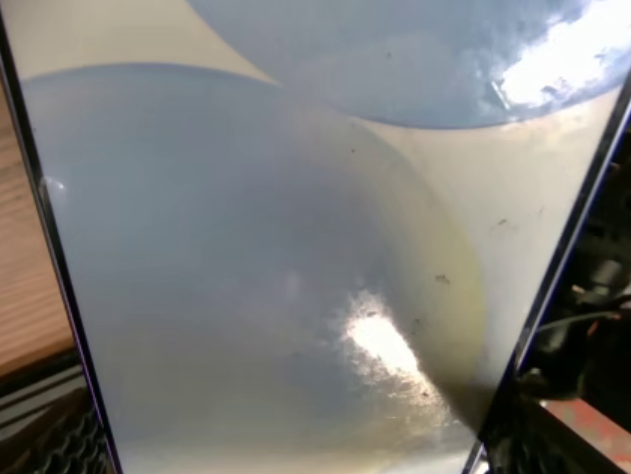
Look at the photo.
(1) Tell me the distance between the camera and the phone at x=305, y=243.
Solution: approximately 67 millimeters
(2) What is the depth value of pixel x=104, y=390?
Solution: approximately 79 millimeters
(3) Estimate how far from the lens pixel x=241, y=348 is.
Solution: approximately 76 millimeters
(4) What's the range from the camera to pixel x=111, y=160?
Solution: approximately 58 millimeters
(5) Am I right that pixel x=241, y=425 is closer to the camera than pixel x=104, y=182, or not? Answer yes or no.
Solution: no
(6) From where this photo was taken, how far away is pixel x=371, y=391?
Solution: approximately 84 millimeters
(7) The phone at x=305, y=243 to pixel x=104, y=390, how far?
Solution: approximately 44 millimeters
